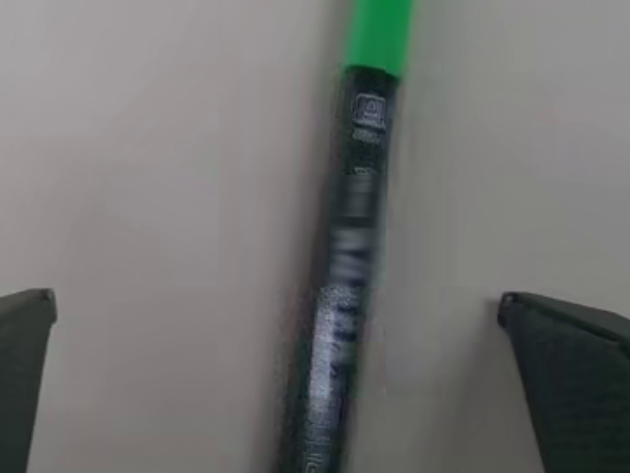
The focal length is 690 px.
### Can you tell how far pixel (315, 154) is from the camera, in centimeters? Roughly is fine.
Estimated at 13 centimeters.

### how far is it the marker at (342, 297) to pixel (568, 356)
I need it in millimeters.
Somewhere around 35 millimeters.

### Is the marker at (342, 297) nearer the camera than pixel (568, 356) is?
No.

